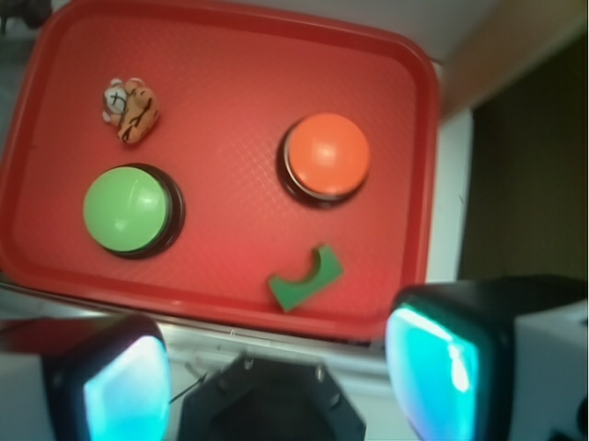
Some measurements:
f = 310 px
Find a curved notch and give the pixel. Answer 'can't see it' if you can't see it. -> <306, 278>
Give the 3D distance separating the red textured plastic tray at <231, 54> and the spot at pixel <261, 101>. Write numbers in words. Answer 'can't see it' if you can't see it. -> Six centimetres.
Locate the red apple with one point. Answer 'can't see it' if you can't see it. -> can't see it
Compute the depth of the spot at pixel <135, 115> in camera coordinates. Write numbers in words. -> Twenty-six centimetres.
